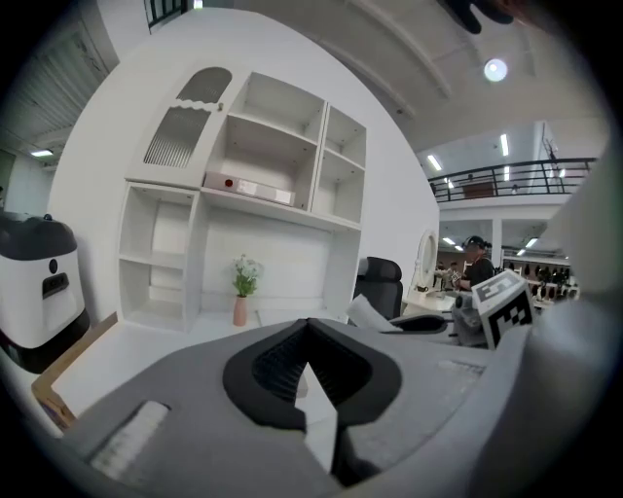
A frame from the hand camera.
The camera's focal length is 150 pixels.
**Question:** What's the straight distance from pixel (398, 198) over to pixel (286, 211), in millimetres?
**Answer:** 1223 mm

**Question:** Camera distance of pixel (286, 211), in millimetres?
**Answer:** 567 mm

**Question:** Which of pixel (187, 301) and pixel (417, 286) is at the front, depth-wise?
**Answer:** pixel (187, 301)

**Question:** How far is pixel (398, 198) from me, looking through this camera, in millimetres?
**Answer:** 1271 mm

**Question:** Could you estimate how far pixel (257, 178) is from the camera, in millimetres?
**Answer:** 705 mm

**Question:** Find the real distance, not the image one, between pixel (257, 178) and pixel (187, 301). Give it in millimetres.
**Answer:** 642 mm

